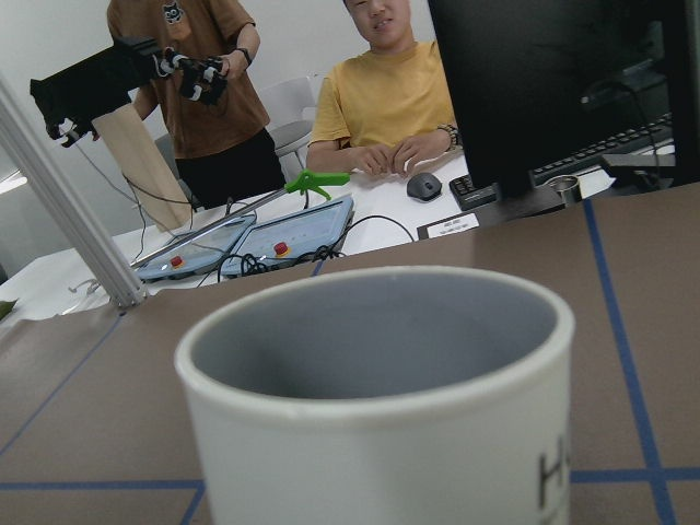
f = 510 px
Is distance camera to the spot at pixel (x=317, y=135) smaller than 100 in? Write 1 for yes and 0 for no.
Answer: 1
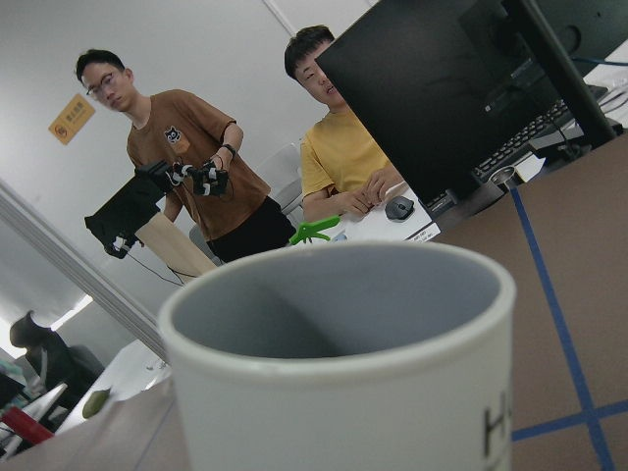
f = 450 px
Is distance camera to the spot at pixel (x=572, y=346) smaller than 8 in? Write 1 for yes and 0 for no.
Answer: 0
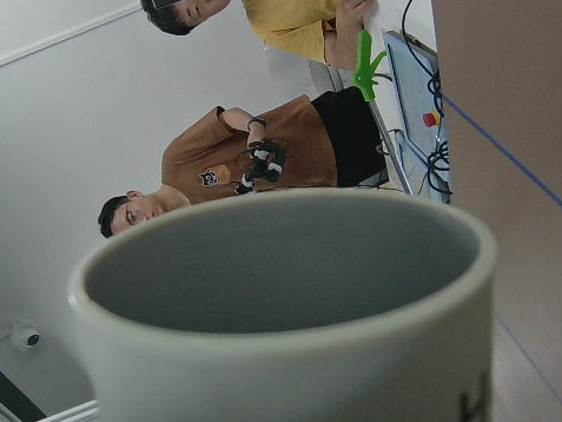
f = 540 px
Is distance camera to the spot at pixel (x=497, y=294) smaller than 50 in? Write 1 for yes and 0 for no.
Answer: 1
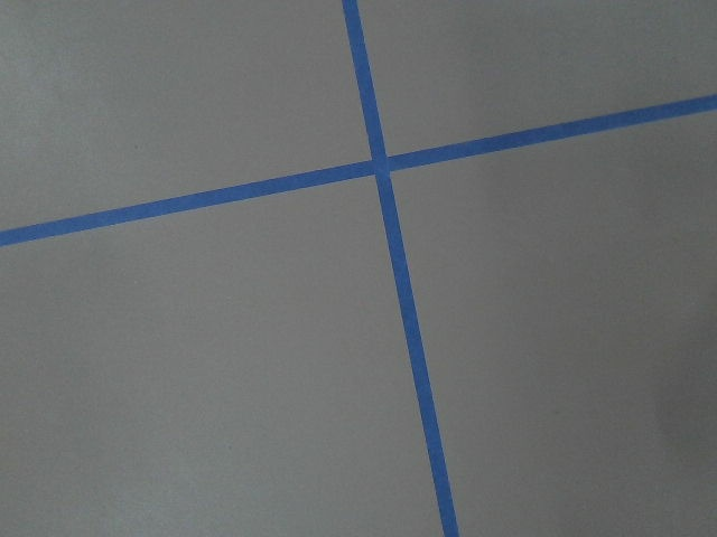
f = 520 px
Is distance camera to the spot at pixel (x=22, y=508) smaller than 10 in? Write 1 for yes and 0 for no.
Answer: 0
